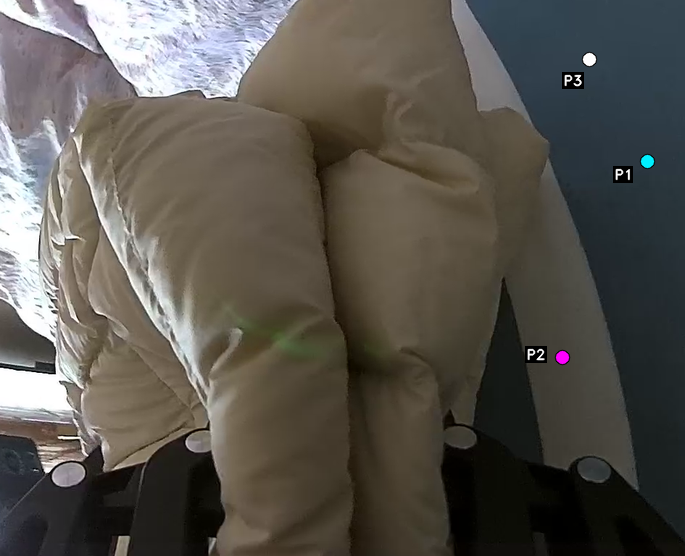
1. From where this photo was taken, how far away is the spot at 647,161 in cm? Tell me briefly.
I'd estimate 10.3 centimetres.
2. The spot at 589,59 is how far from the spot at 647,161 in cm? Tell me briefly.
Best guess: 3.8 centimetres.
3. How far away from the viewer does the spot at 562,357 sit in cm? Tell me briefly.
It's 12.0 centimetres away.
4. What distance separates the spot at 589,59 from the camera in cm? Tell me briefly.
The spot at 589,59 sits about 11.4 centimetres away.
